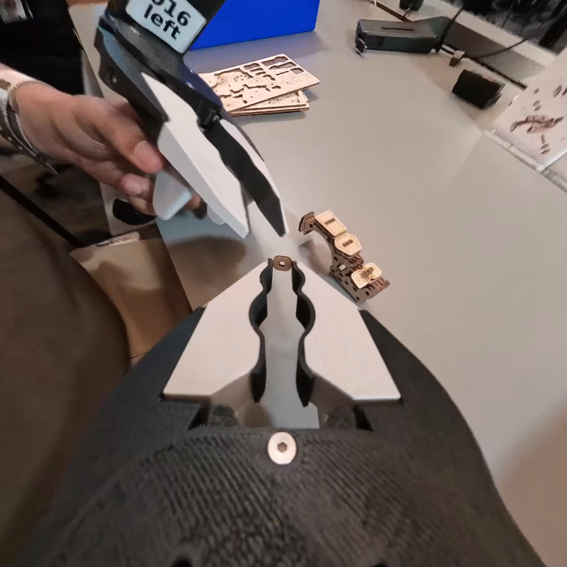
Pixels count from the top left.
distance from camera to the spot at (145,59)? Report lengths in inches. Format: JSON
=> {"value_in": 5.3}
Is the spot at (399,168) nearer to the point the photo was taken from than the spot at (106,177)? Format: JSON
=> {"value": false}
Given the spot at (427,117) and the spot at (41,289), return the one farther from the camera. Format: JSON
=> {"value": "spot at (427,117)"}
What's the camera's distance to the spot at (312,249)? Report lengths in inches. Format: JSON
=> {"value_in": 8.6}
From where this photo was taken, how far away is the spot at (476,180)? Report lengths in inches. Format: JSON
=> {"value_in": 10.8}
